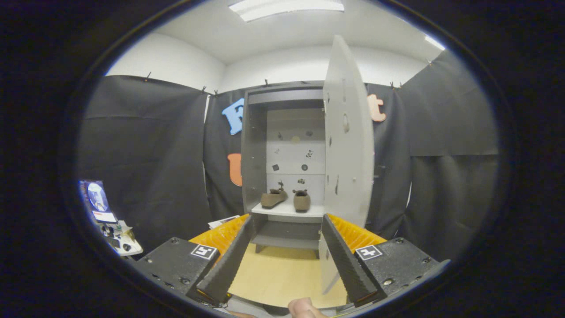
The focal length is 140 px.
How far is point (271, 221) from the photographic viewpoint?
882mm

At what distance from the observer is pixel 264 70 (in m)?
1.286

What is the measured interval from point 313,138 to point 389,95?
0.922 m

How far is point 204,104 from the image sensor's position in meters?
1.089

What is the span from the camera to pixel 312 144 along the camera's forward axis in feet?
2.669

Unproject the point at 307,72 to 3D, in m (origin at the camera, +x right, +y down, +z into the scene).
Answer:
(0.215, -1.022, 1.160)

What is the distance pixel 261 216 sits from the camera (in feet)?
2.608

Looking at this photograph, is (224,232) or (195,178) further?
(195,178)

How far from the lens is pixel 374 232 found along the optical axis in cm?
93.7

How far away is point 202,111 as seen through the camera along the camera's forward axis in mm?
1089

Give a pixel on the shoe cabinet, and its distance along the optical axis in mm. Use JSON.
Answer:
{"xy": [256, 155], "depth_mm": 737}

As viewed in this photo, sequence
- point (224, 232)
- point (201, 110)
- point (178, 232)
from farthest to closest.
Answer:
1. point (201, 110)
2. point (178, 232)
3. point (224, 232)

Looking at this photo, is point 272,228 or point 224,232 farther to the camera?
point 272,228

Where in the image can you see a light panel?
(287,6)

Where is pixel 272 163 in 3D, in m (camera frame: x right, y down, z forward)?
(-0.088, 0.020, 0.858)

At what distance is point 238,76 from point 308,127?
4.296 feet

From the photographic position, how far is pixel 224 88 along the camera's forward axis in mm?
1397

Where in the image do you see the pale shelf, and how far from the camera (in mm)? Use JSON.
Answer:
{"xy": [287, 210], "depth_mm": 633}

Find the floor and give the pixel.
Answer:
[282,274]

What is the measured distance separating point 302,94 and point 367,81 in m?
0.965
